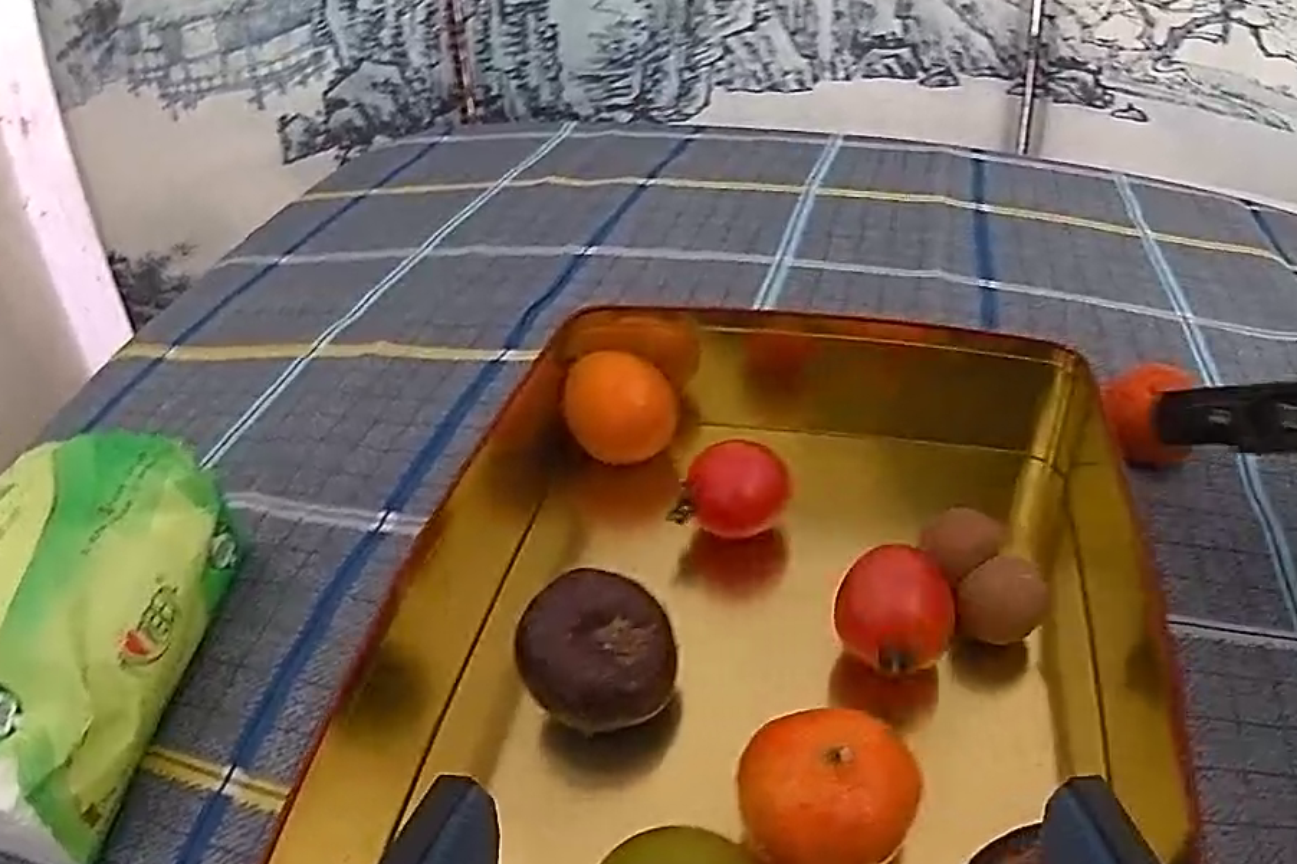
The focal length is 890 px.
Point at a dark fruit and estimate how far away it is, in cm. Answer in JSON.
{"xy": [598, 659], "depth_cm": 21.0}
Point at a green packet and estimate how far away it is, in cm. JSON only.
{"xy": [39, 640], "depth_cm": 17.8}
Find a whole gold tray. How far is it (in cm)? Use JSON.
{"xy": [893, 426], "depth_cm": 31.0}
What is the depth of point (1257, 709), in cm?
22.8
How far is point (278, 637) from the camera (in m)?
0.246
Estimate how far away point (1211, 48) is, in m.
0.601
